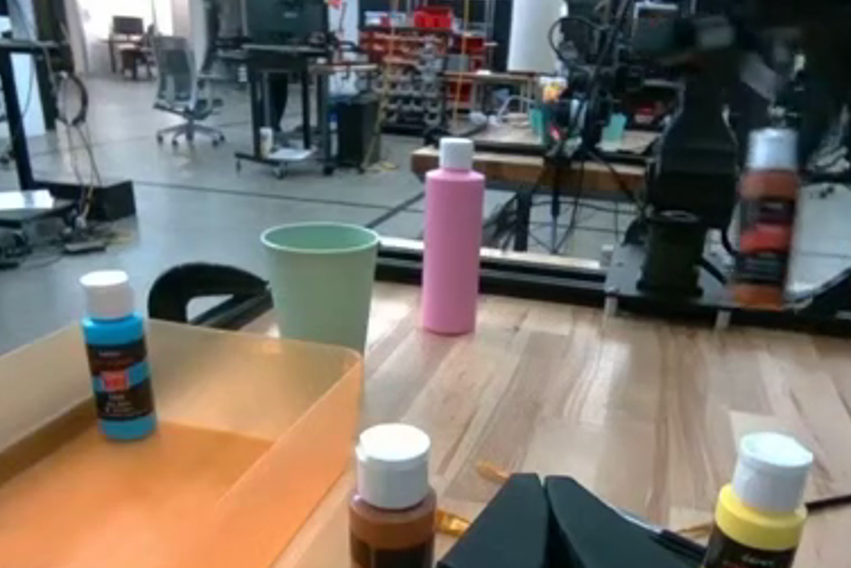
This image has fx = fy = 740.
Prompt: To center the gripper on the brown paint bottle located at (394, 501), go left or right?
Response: left

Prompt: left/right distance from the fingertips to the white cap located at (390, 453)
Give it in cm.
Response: 4.0 left

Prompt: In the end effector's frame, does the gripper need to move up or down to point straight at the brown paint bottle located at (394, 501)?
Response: down

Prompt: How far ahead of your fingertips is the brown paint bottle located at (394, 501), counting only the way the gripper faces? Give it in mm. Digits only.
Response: 140

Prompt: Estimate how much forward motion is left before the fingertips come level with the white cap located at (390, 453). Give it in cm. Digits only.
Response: 14.2

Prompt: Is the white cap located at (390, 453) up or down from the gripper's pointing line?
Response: down

